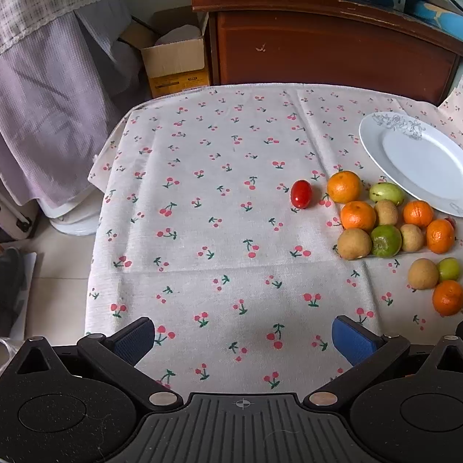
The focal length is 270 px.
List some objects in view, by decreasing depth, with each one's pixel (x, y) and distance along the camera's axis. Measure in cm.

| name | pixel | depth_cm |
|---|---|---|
| cardboard box | [177, 66] | 44.2 |
| red tomato | [301, 191] | 24.7 |
| orange tangerine | [343, 186] | 24.0 |
| green fruit | [391, 192] | 24.0 |
| brown round fruit | [387, 212] | 22.8 |
| orange tangerine | [360, 214] | 22.4 |
| orange tangerine | [419, 213] | 22.4 |
| brown round fruit | [353, 243] | 21.2 |
| brown round fruit | [413, 237] | 21.1 |
| orange tangerine | [440, 233] | 21.0 |
| green fruit | [386, 239] | 20.8 |
| green fruit | [448, 268] | 19.7 |
| brown round fruit | [423, 274] | 19.3 |

